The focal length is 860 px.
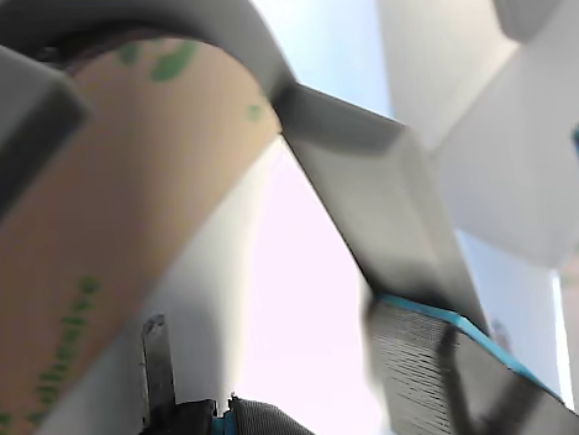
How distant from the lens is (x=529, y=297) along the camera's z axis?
0.320 meters

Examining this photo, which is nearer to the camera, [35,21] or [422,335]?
[35,21]

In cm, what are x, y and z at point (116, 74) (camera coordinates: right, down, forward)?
(-1.9, -1.6, 9.2)

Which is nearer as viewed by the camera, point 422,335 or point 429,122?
point 422,335

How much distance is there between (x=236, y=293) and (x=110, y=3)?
1.89 inches

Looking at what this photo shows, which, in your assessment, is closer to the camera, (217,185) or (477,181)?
(217,185)

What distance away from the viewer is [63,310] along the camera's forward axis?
9.9 cm

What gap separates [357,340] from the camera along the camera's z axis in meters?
0.152

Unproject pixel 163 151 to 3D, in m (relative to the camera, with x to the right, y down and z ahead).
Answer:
(-0.015, -0.008, 0.102)

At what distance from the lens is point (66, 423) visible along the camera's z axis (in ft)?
0.352

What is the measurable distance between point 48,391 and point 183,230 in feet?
0.090

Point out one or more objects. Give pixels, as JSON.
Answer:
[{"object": "film", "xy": [49, 318]}]

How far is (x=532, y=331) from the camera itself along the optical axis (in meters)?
0.342

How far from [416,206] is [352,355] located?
0.042 metres

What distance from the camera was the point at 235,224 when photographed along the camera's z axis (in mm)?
118

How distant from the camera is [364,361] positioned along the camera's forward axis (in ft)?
0.516

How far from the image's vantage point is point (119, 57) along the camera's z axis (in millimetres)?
91

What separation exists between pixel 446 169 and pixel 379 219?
8.32 inches
